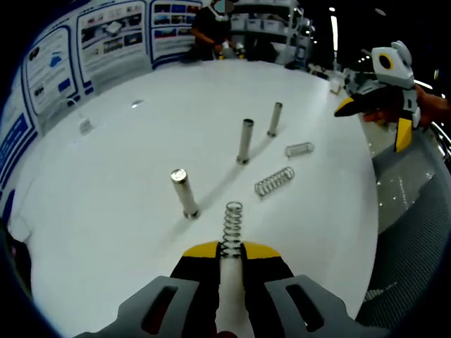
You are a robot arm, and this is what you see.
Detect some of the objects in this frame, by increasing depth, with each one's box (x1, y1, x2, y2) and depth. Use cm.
metal pin: [171, 169, 200, 219], 9.5 cm
metal pin: [237, 119, 254, 165], 18.1 cm
metal pin: [267, 102, 283, 137], 22.9 cm

